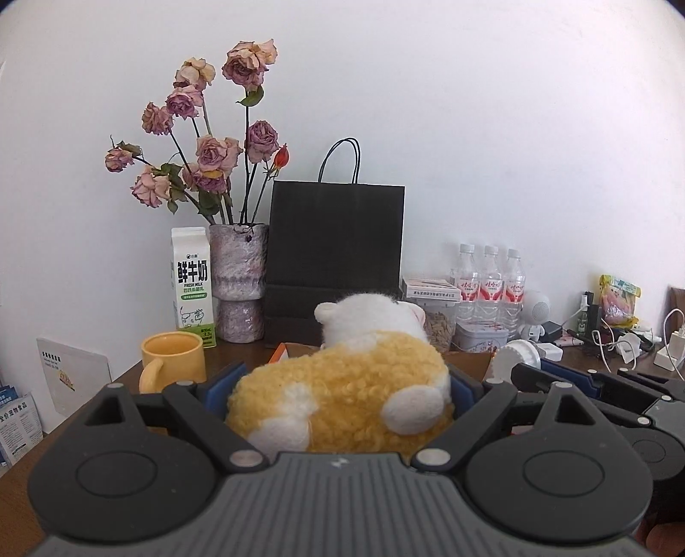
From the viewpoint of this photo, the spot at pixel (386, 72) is 621 millimetres away.
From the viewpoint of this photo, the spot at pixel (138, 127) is 650 millimetres away.
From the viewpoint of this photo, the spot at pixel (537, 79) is 601 millimetres away.
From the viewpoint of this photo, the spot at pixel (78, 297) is 738 millimetres away.
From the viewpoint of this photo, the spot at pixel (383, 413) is 100 millimetres away.
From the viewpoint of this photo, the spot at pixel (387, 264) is 583 millimetres away.
